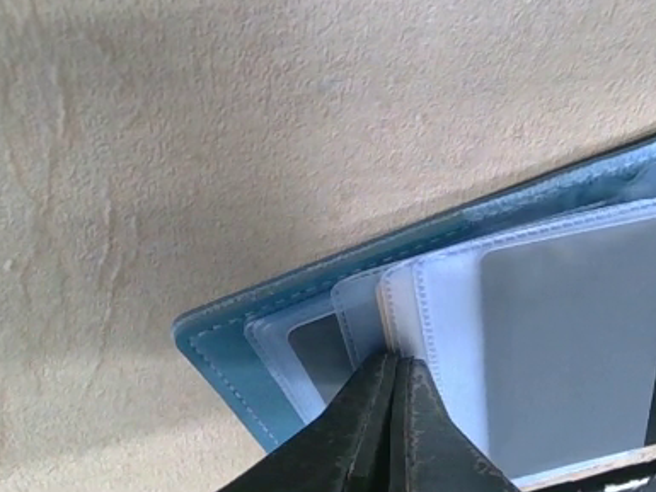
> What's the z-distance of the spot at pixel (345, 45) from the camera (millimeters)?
around 104 millimeters
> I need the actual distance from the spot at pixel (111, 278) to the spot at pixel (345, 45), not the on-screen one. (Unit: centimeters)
around 5.5 centimeters
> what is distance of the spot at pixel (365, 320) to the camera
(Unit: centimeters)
around 14.1 centimeters
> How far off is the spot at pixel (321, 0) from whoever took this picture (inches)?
around 3.9 inches
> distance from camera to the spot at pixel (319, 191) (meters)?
around 0.123 meters
